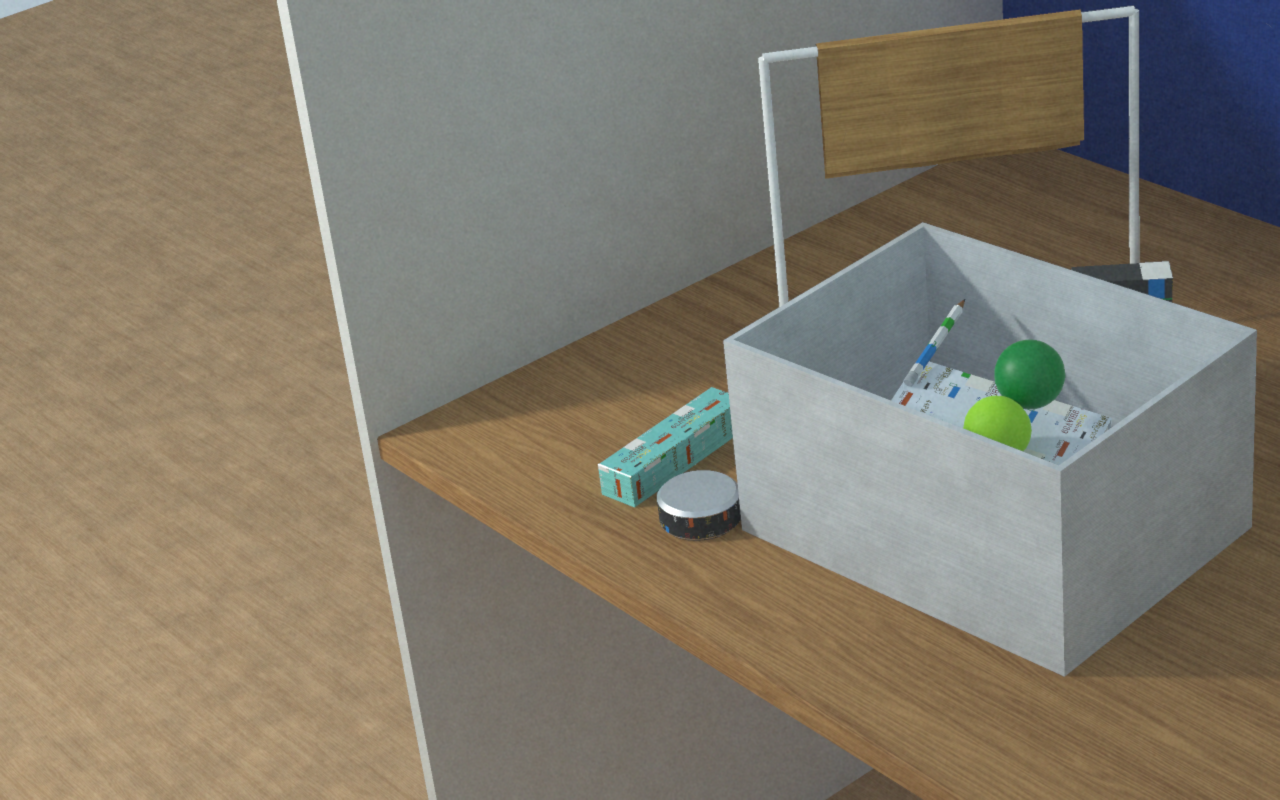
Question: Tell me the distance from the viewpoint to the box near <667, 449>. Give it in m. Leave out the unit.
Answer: 2.55

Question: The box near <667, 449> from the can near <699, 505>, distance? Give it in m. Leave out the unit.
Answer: 0.11

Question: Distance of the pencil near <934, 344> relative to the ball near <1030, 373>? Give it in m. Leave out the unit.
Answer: 0.16

